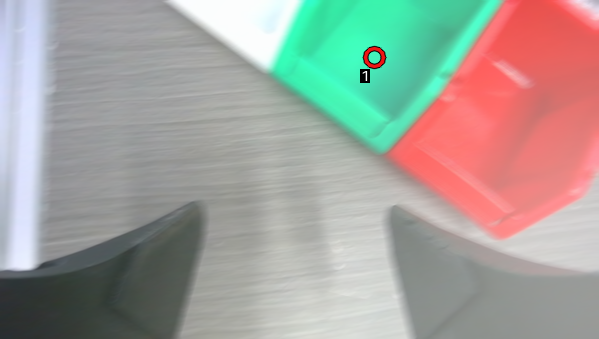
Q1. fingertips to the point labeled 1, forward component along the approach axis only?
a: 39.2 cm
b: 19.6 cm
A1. b

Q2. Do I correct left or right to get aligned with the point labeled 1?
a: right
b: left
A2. a

